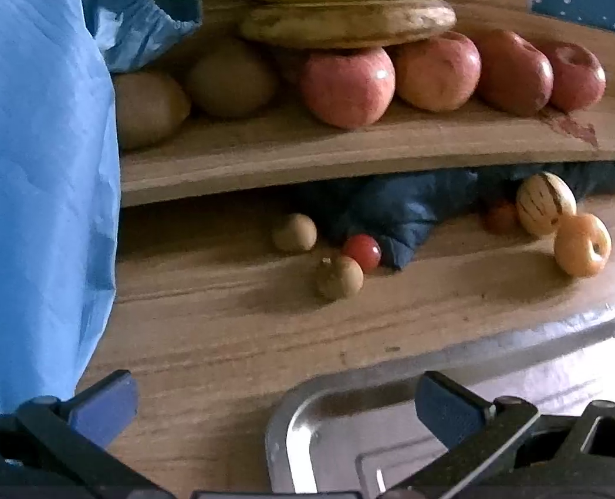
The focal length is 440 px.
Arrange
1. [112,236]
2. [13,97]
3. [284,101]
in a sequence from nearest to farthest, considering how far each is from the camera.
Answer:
[13,97] → [112,236] → [284,101]

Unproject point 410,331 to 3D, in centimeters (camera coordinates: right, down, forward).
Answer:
(6.3, 4.9, 25.8)

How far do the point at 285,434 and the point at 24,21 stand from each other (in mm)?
235

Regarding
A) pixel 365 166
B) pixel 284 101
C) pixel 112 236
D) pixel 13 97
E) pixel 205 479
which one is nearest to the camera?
pixel 13 97

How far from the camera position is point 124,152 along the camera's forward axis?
0.255 m

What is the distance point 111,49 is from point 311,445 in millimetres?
247

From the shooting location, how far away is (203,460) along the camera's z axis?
0.653 ft

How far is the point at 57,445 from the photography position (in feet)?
0.220

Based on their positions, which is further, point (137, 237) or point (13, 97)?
point (137, 237)

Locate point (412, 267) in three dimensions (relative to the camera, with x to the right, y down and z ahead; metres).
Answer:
(0.071, 0.012, 0.291)

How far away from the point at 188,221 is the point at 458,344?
204mm

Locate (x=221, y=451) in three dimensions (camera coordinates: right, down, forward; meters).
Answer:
(-0.043, 0.103, 0.203)

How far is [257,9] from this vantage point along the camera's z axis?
24.4cm

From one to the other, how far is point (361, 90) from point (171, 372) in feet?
0.642

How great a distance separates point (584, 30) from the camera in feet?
1.060

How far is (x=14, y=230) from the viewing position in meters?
0.156

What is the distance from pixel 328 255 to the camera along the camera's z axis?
29.4 centimetres

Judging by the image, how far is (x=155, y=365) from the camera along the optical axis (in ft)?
0.766

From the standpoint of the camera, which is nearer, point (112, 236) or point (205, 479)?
point (205, 479)

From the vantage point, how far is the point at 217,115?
26.9 centimetres

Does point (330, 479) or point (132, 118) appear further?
point (132, 118)

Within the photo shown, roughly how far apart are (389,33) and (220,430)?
0.237 metres

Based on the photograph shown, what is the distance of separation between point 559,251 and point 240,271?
0.229 m
